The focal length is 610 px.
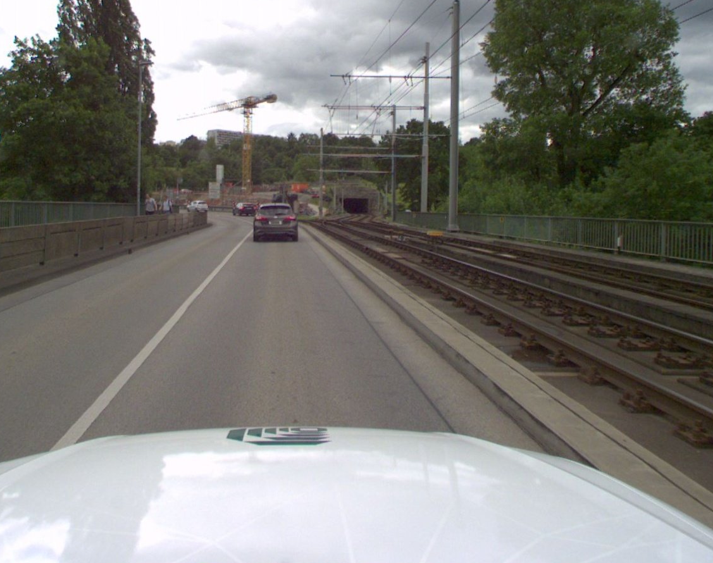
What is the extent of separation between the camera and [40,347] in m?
6.08

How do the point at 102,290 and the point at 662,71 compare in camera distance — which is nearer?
the point at 102,290

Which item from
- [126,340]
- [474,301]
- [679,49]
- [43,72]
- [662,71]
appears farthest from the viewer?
[662,71]

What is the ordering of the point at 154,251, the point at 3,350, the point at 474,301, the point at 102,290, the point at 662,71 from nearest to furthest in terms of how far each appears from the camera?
the point at 3,350, the point at 474,301, the point at 102,290, the point at 154,251, the point at 662,71

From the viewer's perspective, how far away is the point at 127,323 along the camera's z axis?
736cm

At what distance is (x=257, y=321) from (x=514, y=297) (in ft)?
15.0

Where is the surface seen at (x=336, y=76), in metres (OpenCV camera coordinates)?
(-1.11, -10.36, 30.66)

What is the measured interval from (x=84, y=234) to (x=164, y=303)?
21.4 ft

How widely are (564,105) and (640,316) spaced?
51.6 m

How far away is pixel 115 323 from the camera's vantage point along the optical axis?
743 centimetres

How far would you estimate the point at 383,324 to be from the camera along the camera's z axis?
25.1 ft

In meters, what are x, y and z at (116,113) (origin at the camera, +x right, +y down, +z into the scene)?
(-12.53, -8.51, 29.58)

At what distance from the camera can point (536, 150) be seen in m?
59.1

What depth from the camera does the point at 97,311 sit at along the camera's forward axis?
26.7 ft

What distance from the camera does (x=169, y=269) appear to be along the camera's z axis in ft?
43.8

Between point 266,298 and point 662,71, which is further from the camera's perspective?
point 662,71

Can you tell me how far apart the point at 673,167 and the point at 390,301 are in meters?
35.0

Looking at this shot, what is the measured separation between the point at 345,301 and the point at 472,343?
135 inches

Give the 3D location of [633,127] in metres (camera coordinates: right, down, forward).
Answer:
(23.29, -13.29, 55.36)

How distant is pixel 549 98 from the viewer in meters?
55.6

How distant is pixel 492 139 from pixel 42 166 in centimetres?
4049

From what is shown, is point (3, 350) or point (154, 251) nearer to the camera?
point (3, 350)

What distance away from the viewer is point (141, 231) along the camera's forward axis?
20325 mm
